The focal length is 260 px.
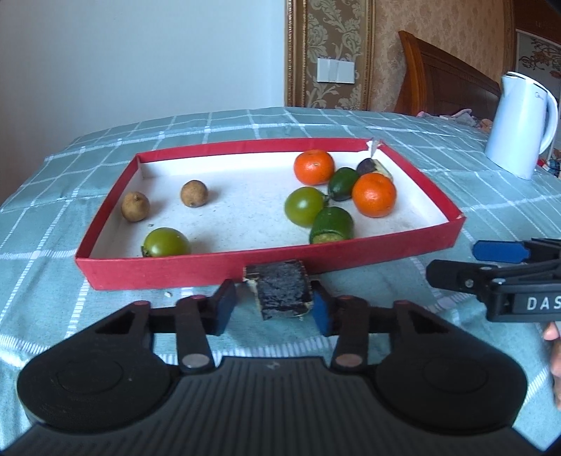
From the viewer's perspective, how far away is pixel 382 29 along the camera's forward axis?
0.847m

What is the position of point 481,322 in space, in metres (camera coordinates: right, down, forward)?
(0.154, 0.074, 0.136)

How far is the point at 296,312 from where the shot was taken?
0.138 meters

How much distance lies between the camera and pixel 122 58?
0.578 m

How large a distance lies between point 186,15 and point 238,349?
868 mm

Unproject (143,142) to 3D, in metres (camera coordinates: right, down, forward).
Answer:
(-0.241, -0.147, 0.429)

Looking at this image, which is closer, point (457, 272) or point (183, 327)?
point (183, 327)

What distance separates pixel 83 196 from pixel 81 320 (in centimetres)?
20.3

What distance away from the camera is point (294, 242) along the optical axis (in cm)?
20.9

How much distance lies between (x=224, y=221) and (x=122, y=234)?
0.314 feet

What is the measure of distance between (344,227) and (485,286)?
0.341ft

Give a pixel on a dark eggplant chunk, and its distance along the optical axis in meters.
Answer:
[281, 295], 0.136 meters

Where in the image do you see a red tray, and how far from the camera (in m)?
[168,274], 0.155 m

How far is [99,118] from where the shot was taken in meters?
0.642

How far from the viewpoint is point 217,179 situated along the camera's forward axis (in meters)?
0.291

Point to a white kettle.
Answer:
(519, 123)

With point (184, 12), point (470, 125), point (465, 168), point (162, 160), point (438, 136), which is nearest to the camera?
point (162, 160)

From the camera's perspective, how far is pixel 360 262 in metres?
0.180

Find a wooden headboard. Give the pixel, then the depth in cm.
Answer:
[449, 77], 105.6 cm

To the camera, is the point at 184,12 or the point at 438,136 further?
the point at 184,12

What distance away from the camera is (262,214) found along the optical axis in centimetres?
23.8
